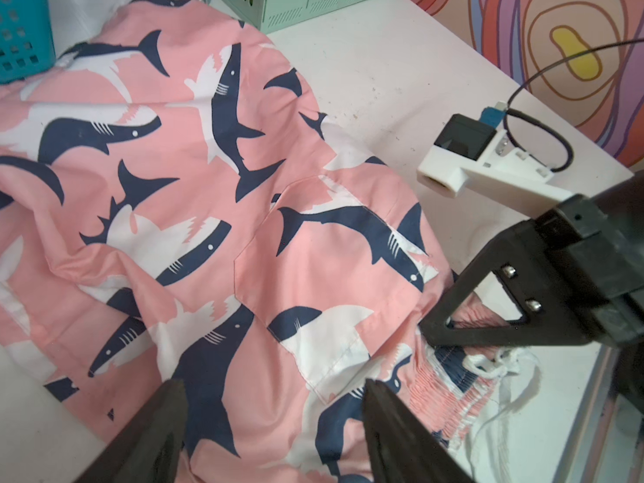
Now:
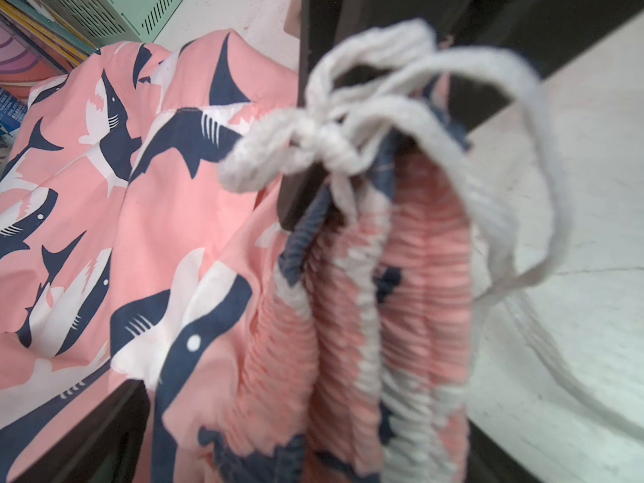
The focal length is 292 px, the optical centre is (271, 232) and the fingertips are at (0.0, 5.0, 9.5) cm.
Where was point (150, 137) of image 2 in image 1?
[327, 197]
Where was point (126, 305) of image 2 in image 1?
[294, 307]
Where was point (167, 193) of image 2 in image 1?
[345, 257]
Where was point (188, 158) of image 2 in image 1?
[373, 251]
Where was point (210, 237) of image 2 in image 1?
[379, 308]
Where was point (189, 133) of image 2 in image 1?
[378, 236]
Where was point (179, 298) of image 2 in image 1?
[330, 322]
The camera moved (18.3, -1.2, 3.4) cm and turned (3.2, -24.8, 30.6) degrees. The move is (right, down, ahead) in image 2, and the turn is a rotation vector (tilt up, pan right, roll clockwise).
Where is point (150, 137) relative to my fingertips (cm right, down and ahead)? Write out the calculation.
Same point in image 1: (327, 197)
Lens distortion: small
Without the rotation = (327, 197) rotated by (-3.2, 24.8, -30.6) degrees = (443, 143)
Parallax in x = 443 − 150 = 293 px
Pixels from centre = 443 − 271 = 172 px
Depth = (focal length × move right − pixels from centre × move ahead) / parallax = (292 × 18.3 − 172 × 3.4) / 293 = (5343.6 − 584.8) / 293 = 4758.8 / 293 = 16.2 cm
Right of the camera ≈ -6.7 cm
Down from the camera ≈ -4.9 cm
Offset = (right, down, depth) − fingertips = (-6.7, -4.9, 16.2) − (0.0, 5.0, 9.5) = (-6.7, -9.9, 6.7) cm
Between the fingers? no
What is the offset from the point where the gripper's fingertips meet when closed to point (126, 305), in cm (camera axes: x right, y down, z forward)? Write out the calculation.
Same point in image 1: (294, 307)
Lens distortion: small
Without the rotation = (294, 307) rotated by (-3.2, 24.8, -30.6) degrees = (480, 275)
Parallax in x = 480 − 126 = 354 px
Pixels from centre = 480 − 271 = 209 px
Depth = (focal length × move right − pixels from centre × move ahead) / parallax = (292 × 18.3 − 209 × 3.4) / 354 = (5343.6 − 710.6) / 354 = 4633 / 354 = 13.1 cm
Right of the camera ≈ -6.5 cm
Down from the camera ≈ 3.1 cm
Offset = (right, down, depth) − fingertips = (-6.5, 3.1, 13.1) − (0.0, 5.0, 9.5) = (-6.5, -1.9, 3.6) cm
Between the fingers? no
